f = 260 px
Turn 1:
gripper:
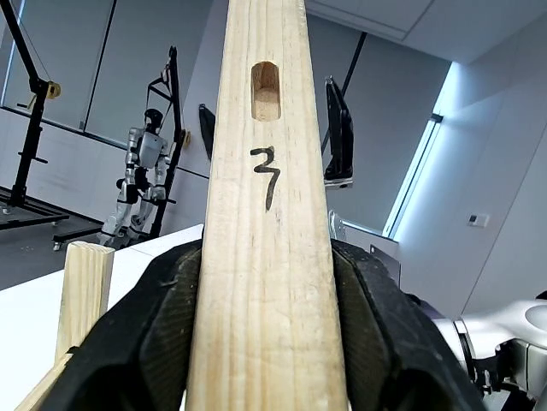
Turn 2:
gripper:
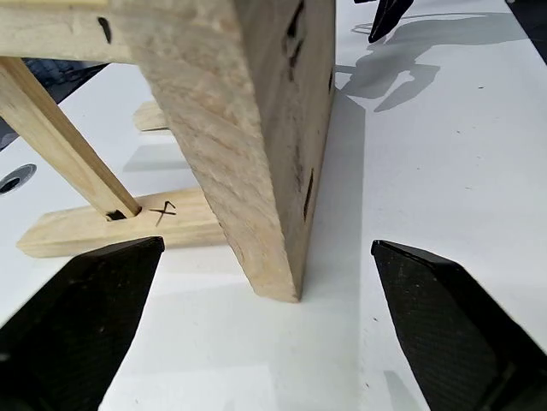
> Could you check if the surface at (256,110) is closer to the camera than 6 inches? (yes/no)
yes
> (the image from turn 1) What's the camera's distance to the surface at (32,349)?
Looking through the camera, the surface at (32,349) is about 15.2 inches away.
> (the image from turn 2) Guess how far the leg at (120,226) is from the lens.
The scene depth at the leg at (120,226) is 7.8 inches.
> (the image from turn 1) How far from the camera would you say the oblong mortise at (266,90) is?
The z-distance from the camera to the oblong mortise at (266,90) is 4.2 inches.
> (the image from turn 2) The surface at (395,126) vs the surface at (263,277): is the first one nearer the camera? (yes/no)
no
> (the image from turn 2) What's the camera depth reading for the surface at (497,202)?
The surface at (497,202) appears at a camera distance of 6.3 inches.
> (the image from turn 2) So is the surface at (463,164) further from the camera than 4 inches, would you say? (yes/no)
yes
